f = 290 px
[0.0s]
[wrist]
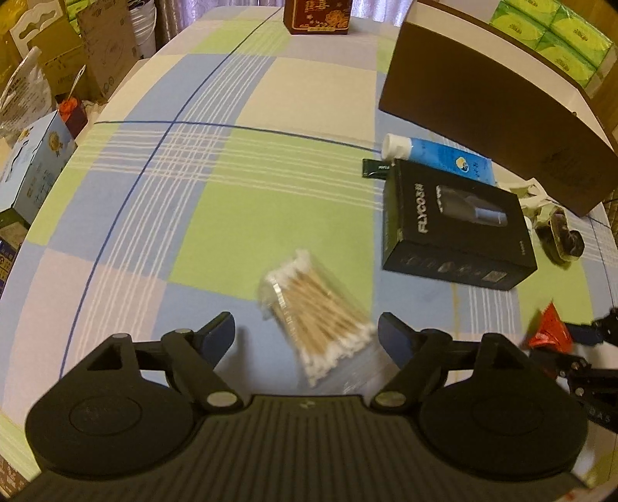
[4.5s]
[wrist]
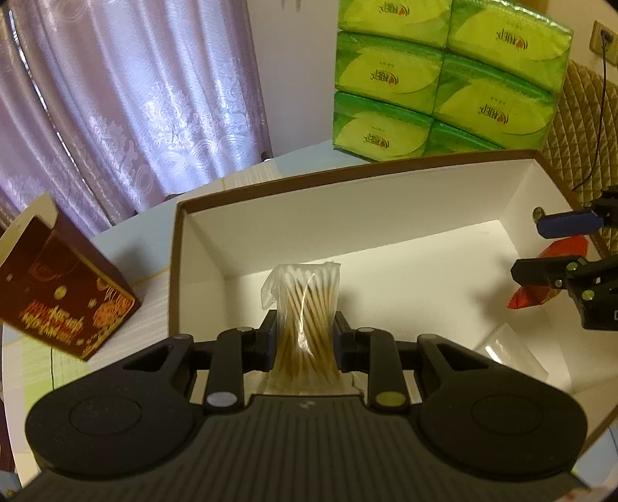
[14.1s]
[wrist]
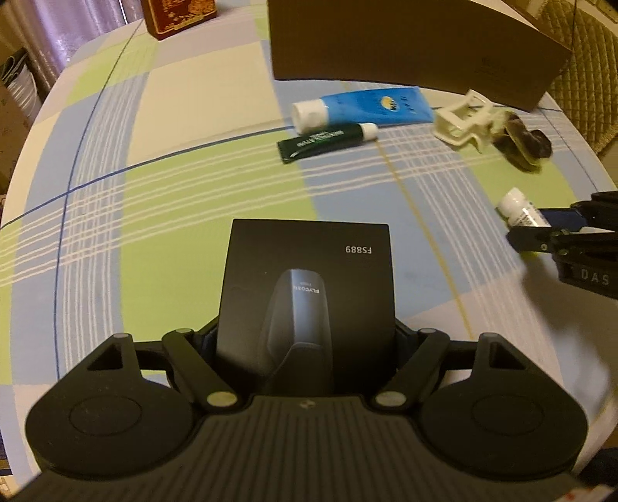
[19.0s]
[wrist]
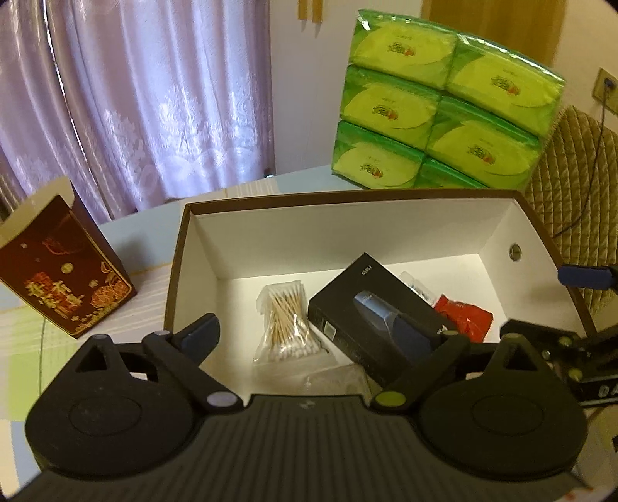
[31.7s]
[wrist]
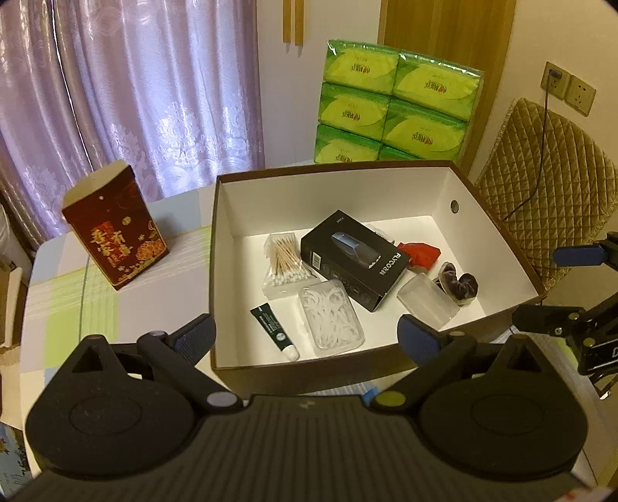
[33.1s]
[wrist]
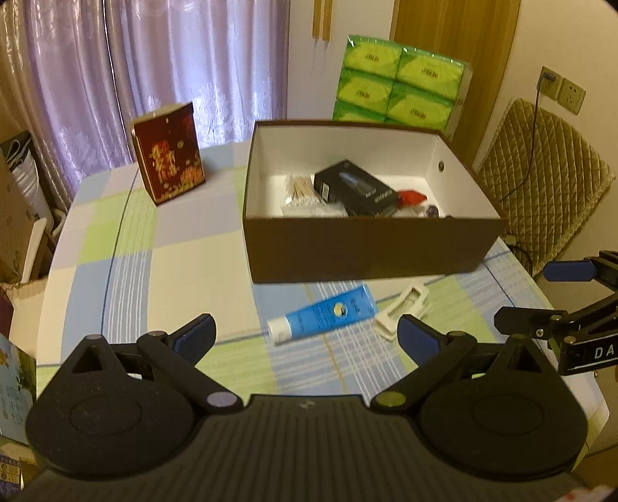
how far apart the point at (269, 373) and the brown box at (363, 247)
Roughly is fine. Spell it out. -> Eighteen centimetres.
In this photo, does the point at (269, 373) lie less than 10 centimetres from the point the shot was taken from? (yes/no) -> No.
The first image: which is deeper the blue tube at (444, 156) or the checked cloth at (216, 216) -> The blue tube.
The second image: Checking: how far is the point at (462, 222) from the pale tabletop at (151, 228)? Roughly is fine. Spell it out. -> Thirty-eight centimetres.
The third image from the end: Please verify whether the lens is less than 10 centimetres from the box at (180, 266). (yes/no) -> No.
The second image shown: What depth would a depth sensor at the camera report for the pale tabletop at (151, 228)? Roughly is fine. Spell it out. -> Thirty-four centimetres.
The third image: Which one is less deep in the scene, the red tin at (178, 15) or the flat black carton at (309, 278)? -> The flat black carton.
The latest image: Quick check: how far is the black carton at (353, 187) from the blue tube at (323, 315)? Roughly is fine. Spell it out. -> Twenty-two centimetres.
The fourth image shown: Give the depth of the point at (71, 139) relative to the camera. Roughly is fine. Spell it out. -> Eighty centimetres.
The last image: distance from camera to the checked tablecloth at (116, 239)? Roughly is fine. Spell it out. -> Forty-one centimetres.
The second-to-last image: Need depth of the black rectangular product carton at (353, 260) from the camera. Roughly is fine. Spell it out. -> Thirty-five centimetres.
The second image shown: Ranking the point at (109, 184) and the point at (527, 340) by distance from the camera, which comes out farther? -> The point at (109, 184).
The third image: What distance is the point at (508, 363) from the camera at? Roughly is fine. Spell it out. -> Seven centimetres.
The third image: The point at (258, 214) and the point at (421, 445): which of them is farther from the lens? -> The point at (258, 214).
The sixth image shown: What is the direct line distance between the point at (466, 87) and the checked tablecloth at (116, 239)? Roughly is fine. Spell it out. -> Seventy-two centimetres.
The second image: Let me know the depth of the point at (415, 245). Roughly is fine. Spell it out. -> Thirty centimetres.
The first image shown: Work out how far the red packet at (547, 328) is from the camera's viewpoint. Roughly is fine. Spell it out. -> Sixteen centimetres.
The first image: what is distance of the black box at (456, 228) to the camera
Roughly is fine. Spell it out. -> Eighteen centimetres.
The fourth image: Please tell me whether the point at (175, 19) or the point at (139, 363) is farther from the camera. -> The point at (175, 19).
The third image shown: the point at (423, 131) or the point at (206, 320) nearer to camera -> The point at (206, 320).
